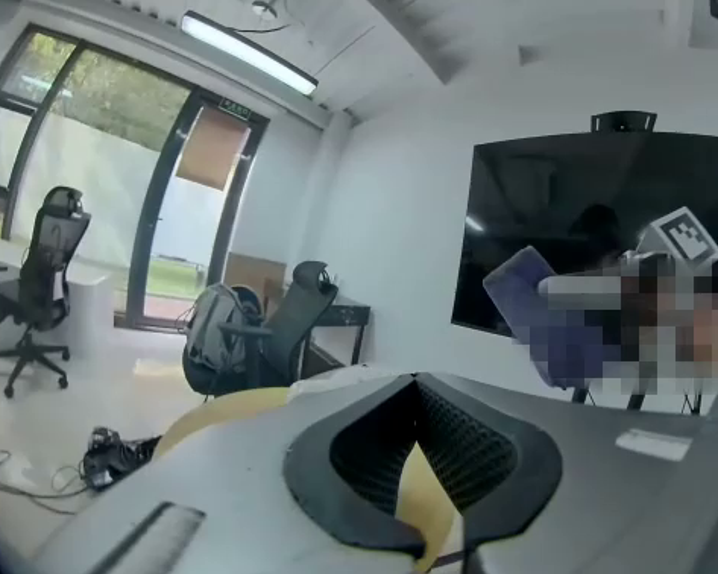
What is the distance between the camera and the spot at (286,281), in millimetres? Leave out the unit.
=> 2483
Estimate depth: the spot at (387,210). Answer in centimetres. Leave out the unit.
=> 164.9
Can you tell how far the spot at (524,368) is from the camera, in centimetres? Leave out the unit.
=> 87.5
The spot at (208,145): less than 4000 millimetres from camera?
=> yes
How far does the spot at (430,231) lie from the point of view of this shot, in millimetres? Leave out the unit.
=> 1337
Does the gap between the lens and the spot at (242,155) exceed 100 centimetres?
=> yes
